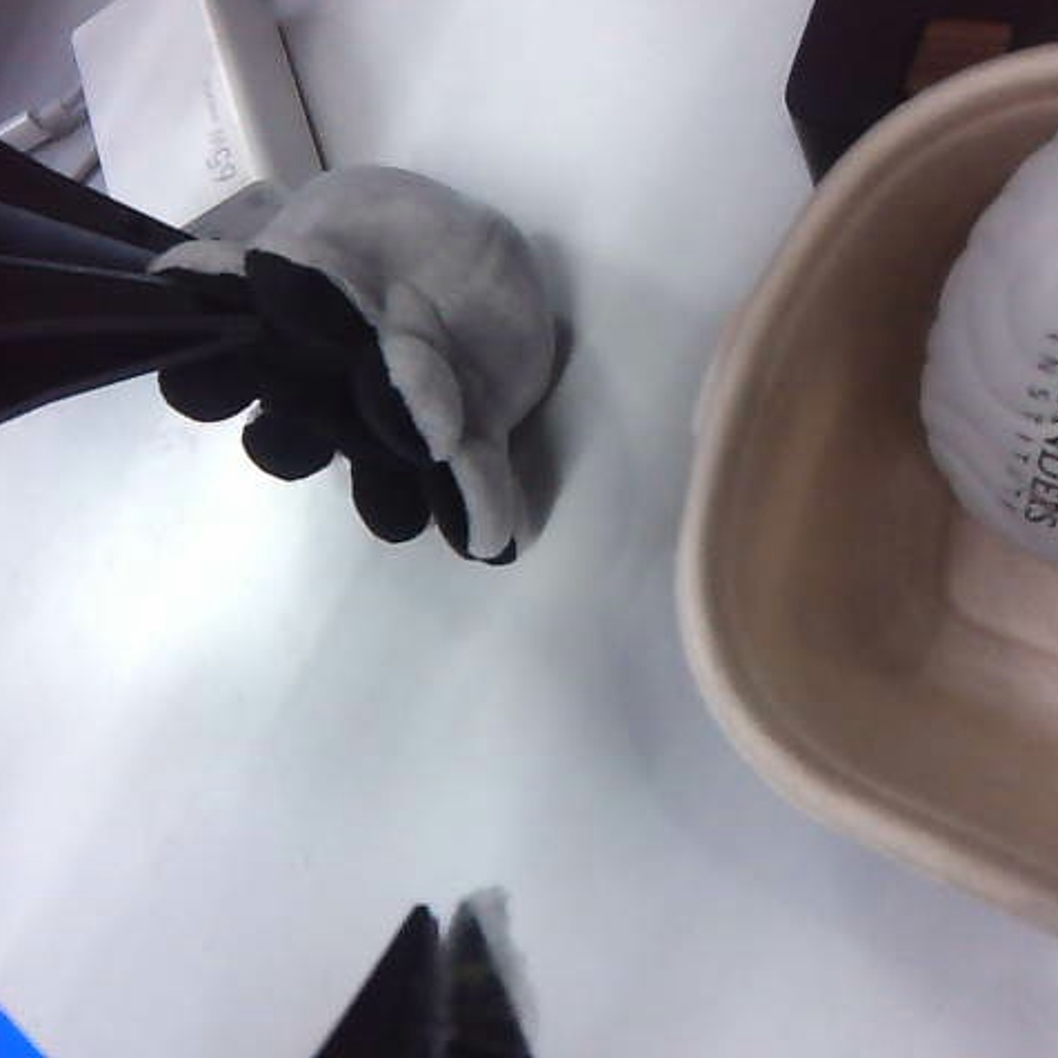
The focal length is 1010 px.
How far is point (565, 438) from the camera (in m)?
0.219
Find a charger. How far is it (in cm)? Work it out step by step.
Pixel: (203, 136)
Edges: (96, 137), (297, 87)
Size in the image = √((297 - 96)² + (137 - 87)²) = 207 px
True size ≈ 4.9 cm
Distance = focal length × true size / size in the image = 1010 × 4.9 / 207 = 23.9 cm
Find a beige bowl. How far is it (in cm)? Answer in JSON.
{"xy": [1014, 723], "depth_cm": 17.3}
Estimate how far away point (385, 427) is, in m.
0.170
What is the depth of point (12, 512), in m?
0.283
